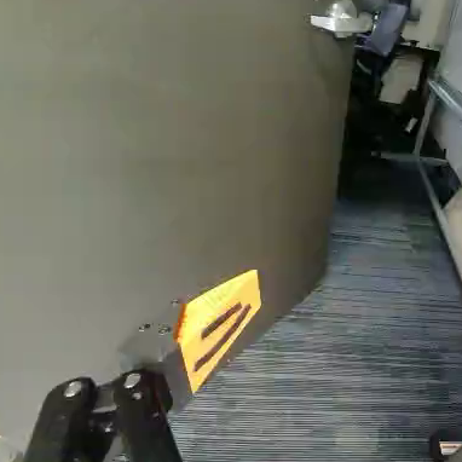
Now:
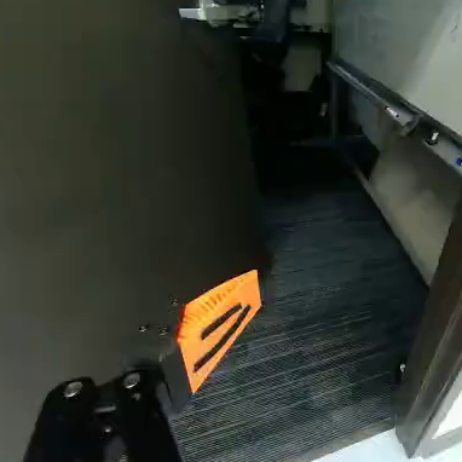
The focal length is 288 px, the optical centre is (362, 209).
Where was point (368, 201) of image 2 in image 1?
[437, 232]
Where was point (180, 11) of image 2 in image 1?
[312, 18]
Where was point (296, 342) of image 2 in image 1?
[332, 369]
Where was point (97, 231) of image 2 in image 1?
[183, 220]
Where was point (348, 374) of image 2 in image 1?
[379, 426]
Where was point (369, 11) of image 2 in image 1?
out of view
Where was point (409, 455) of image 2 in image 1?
out of view
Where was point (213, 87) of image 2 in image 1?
[321, 97]
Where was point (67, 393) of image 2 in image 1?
on the gripper
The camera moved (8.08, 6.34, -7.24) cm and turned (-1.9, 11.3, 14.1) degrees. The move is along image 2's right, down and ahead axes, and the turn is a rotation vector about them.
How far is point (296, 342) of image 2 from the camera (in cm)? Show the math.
In image 1: (332, 369)
Lens distortion: small
With the camera's turn undone = (332, 369) rotated by (1.9, -11.3, -14.1) degrees = (314, 370)
Shift in y = 370 - 342 = 28 px
Pixels from centre = 370 - 209 = 161 px
Depth = (focal length * move down - pixels from centre * move ahead) / shift = (288 * 6.34 - 161 * (-7.24)) / 28 = (1825.92 - (-1165.64)) / 28 = 2991.56 / 28 = 106.8 cm
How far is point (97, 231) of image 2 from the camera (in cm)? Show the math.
In image 1: (183, 220)
Lens distortion: small
With the camera's turn undone = (183, 220) rotated by (1.9, -11.3, -14.1) degrees = (102, 269)
Shift in y = 269 - 231 = 38 px
Pixels from centre = 269 - 209 = 60 px
Depth = (focal length * move down - pixels from centre * move ahead) / shift = (288 * 6.34 - 60 * (-7.24)) / 38 = (1825.92 - (-434.4)) / 38 = 2260.32 / 38 = 59.5 cm
